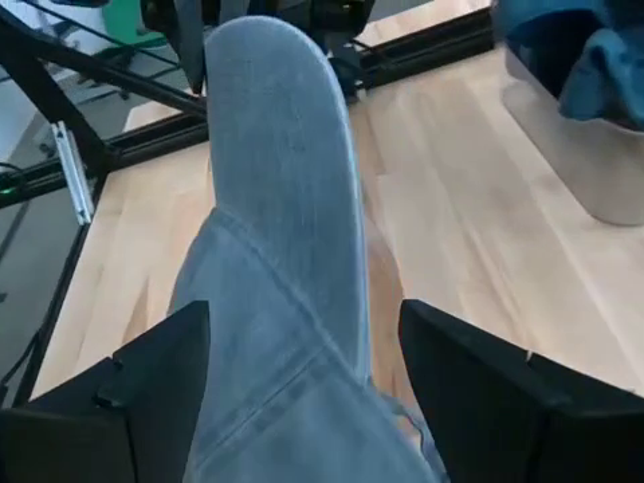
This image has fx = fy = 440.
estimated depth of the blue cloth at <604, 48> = 29.3 cm.
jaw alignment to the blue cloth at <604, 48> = 21.5 cm to the right / 7.6 cm up.
